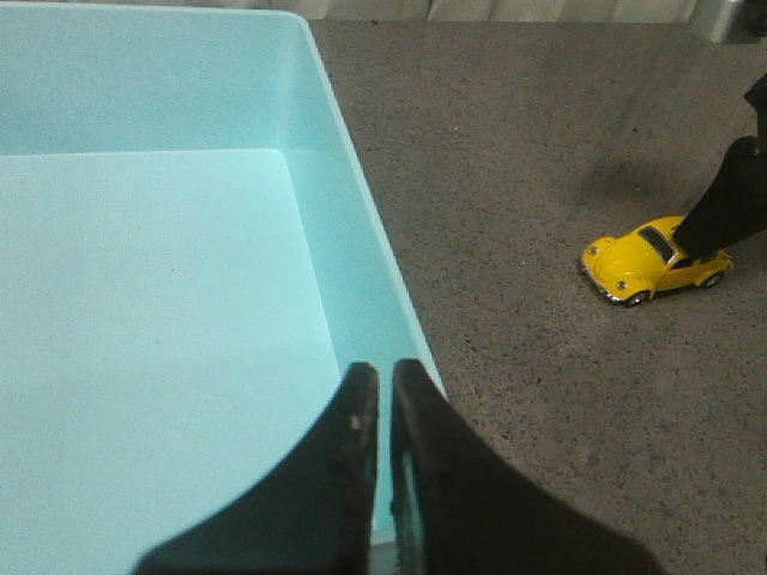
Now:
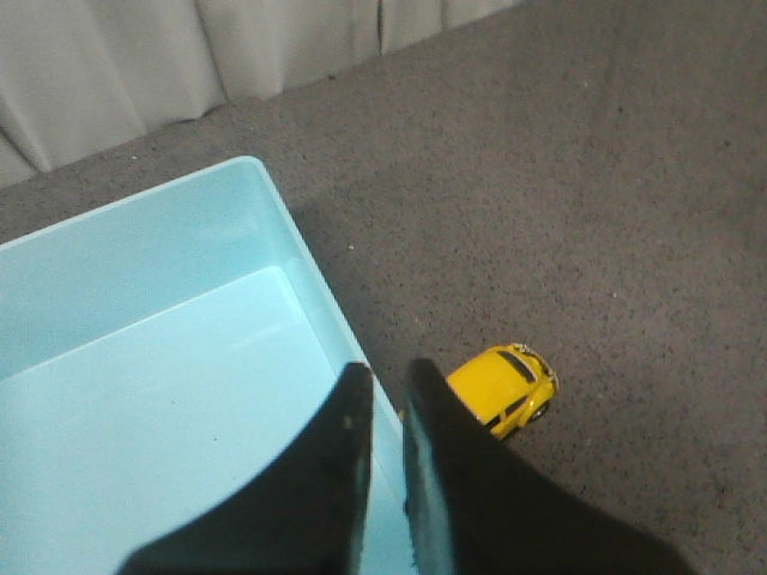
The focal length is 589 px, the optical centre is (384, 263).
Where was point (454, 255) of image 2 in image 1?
[452, 196]
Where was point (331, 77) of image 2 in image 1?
[374, 22]
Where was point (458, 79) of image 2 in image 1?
[492, 61]
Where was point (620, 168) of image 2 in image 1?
[623, 174]
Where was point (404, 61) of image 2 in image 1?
[446, 32]
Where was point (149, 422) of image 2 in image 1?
[108, 240]
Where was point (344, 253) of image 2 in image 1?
hidden
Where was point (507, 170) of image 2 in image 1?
[519, 145]
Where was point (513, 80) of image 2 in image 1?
[543, 78]
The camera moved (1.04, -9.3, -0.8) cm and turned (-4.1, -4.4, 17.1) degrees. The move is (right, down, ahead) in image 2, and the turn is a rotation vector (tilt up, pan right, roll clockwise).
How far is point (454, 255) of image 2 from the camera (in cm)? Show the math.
In image 1: (452, 196)
Lens distortion: small
With the camera's turn undone = (452, 196) rotated by (4.1, 4.4, -17.1) degrees = (469, 128)
Shift in y = 128 − 255 = -127 px
Pixels from centre = 128 − 263 = -135 px
Depth = (focal length × move down − pixels from centre × move ahead) / shift = (589 × (-9.3) − (-135) × (-0.8)) / (-127) = (-5477.7 − 108) / (-127) = -5585.7 / (-127) = 44.0 cm
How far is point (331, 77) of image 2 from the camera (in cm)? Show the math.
In image 1: (374, 22)
Lens distortion: small
With the camera's turn undone = (374, 22) rotated by (4.1, 4.4, -17.1) degrees = (340, -20)
Shift in y = -20 − 77 = -97 px
Pixels from centre = -20 − 263 = -283 px
Depth = (focal length × move down − pixels from centre × move ahead) / shift = (589 × (-9.3) − (-283) × (-0.8)) / (-97) = (-5477.7 − 226.4) / (-97) = -5704.1 / (-97) = 58.8 cm
